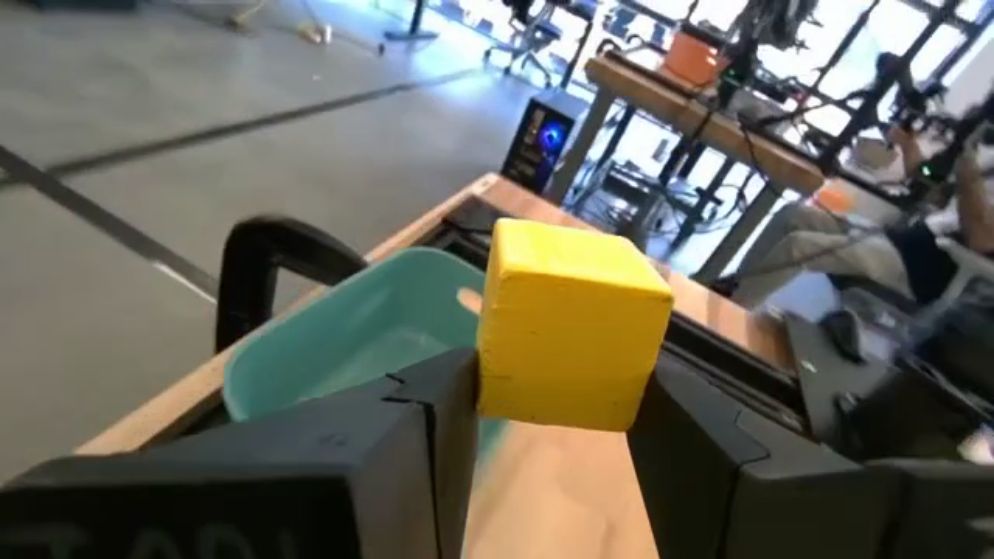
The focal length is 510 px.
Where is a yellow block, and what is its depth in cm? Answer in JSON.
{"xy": [578, 297], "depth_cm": 8.4}
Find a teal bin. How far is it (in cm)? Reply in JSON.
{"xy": [392, 319], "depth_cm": 29.2}
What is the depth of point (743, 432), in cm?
6.7
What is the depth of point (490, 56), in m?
4.43
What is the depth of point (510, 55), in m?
4.36
